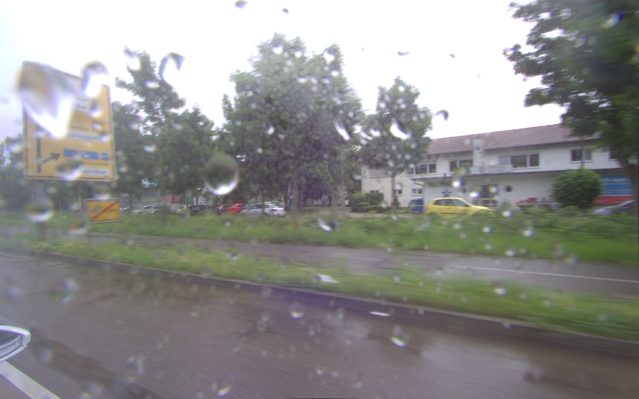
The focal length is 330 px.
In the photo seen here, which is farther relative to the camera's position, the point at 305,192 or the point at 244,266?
the point at 305,192

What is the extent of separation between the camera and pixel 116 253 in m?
8.82

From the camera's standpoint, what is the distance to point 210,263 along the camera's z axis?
7095mm

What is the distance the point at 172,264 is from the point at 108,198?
4.67m

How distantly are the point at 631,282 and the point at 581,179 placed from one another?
829 inches

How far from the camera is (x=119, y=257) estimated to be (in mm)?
8579

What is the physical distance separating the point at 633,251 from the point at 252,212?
2463 centimetres

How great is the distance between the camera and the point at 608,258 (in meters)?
6.83

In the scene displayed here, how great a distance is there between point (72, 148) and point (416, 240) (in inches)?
549

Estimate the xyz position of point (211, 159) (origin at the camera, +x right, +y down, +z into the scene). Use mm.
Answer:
(-5945, -2450, 17943)

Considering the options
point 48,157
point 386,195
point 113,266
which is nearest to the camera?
point 113,266

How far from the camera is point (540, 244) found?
27.5 feet

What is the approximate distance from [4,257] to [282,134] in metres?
9.99

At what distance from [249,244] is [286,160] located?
436 inches

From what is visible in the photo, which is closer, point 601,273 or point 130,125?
point 601,273

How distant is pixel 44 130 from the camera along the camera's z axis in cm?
1278

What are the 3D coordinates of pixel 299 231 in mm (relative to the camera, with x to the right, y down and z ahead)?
(-773, 906, 12063)

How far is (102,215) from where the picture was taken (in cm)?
996

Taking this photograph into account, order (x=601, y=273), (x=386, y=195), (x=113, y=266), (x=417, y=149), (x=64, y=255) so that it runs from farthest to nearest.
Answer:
(x=386, y=195) → (x=417, y=149) → (x=64, y=255) → (x=113, y=266) → (x=601, y=273)

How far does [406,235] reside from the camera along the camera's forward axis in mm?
9366

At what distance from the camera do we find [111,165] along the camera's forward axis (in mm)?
14381

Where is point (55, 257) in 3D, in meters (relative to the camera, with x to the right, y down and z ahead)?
(-8.10, 1.51, 9.99)
